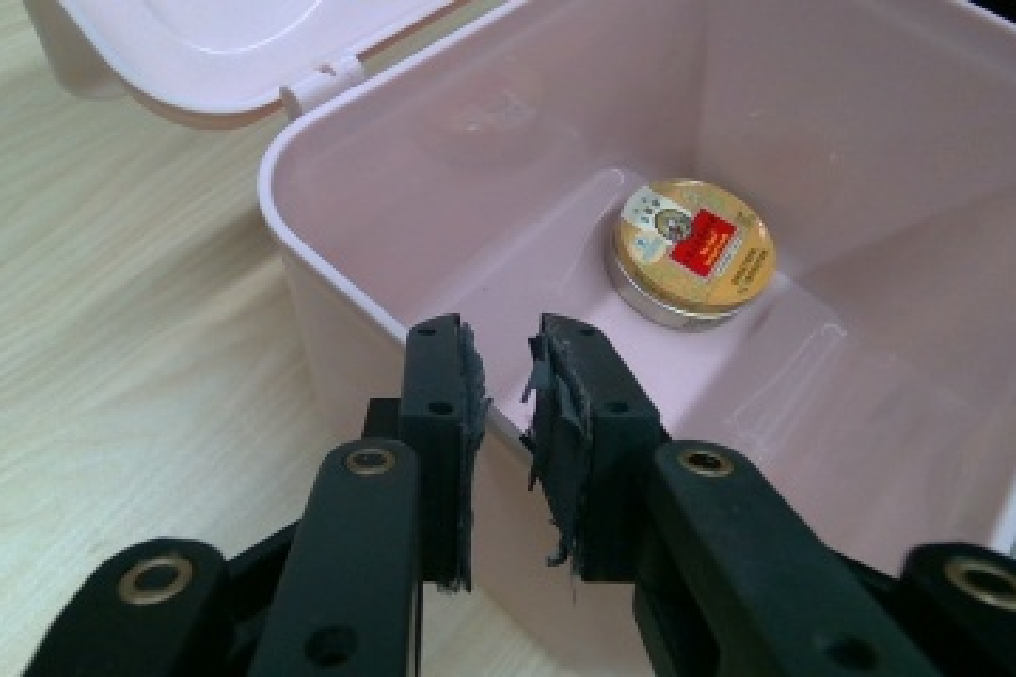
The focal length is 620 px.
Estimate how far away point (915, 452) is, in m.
0.253
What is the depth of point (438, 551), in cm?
8.0
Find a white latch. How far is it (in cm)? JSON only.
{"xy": [337, 77], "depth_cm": 14.6}
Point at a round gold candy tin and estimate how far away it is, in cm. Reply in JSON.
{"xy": [692, 258], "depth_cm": 26.2}
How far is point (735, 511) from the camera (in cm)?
6.3
